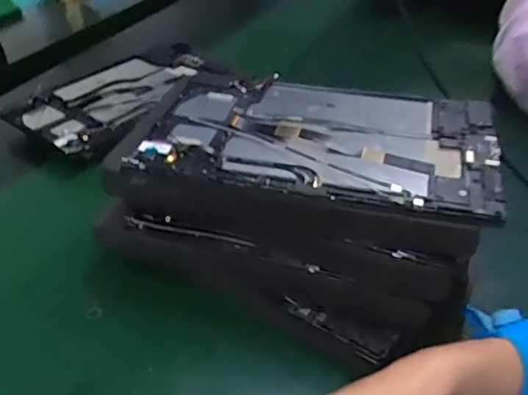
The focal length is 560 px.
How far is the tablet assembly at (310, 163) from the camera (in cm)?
40.2
